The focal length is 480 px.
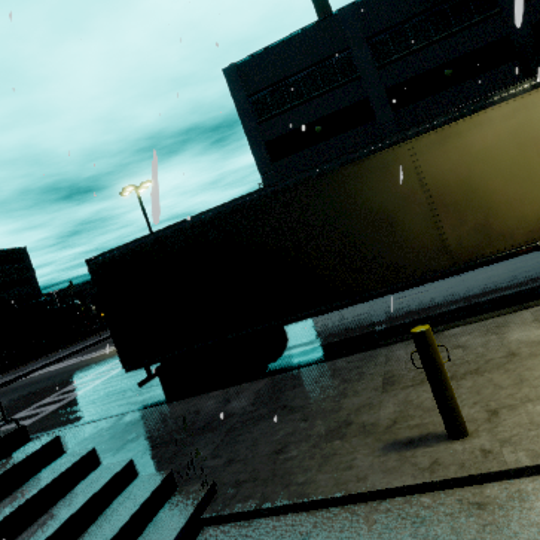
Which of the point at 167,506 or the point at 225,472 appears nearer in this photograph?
the point at 167,506

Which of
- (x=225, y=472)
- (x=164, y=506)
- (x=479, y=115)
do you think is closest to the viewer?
(x=164, y=506)

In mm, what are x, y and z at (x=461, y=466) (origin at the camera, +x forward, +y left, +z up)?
(4649, -1777, -1823)

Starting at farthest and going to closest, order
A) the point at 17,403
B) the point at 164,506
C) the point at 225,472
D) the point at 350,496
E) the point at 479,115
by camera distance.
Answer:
the point at 17,403 > the point at 479,115 > the point at 225,472 > the point at 164,506 > the point at 350,496

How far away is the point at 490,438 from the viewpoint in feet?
16.3

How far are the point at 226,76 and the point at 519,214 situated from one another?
26.3 m

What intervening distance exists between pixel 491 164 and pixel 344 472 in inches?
241

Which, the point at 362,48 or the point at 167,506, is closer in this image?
the point at 167,506

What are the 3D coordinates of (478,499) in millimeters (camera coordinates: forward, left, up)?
(4273, -1765, -1947)

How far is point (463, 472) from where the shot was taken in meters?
4.55

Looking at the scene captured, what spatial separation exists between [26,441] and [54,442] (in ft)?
1.69

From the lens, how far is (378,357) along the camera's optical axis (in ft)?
29.3

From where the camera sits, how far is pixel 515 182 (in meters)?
8.55

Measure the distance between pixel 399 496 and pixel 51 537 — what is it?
338 centimetres

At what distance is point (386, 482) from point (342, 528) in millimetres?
631

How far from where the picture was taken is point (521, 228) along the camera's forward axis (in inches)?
340

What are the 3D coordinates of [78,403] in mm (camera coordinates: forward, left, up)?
(16530, 6776, -4663)

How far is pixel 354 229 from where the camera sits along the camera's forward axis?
30.8 feet

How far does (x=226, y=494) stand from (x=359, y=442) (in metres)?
1.67

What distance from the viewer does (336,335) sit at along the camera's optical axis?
13.2 m

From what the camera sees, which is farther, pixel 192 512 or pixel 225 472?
pixel 225 472

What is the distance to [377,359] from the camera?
886cm

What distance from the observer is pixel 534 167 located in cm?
845
